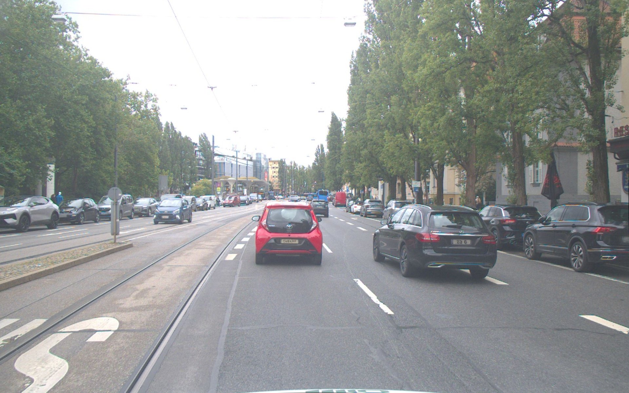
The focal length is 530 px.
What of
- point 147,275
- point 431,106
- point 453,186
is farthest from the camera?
point 453,186

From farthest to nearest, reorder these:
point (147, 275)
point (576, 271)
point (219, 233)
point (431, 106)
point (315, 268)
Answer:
1. point (431, 106)
2. point (219, 233)
3. point (576, 271)
4. point (315, 268)
5. point (147, 275)

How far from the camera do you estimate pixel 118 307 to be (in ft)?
24.3

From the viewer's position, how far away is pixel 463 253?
32.1ft

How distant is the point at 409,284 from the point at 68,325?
19.4 ft

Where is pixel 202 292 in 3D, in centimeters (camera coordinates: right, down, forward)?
(-193, 155, 869)

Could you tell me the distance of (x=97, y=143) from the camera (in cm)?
5403

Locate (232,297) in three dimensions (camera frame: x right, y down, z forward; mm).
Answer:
(-1375, 1569, 8320)

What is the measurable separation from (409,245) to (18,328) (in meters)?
7.17

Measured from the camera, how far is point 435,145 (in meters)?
36.8

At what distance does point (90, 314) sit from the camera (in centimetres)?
698

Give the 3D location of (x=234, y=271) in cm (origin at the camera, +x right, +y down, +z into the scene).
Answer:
(-184, 161, 1141)

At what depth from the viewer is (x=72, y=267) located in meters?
11.4

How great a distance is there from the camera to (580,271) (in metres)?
12.8

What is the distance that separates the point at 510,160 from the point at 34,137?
33.4 meters

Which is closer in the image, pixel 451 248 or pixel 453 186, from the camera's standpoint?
pixel 451 248

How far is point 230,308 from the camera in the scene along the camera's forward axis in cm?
755

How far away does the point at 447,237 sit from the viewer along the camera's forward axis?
31.7 feet

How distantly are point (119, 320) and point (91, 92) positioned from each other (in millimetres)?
49684

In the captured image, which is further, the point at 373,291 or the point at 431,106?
the point at 431,106

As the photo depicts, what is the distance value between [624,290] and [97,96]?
51517mm

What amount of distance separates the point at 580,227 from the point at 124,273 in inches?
419

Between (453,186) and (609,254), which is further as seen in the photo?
(453,186)
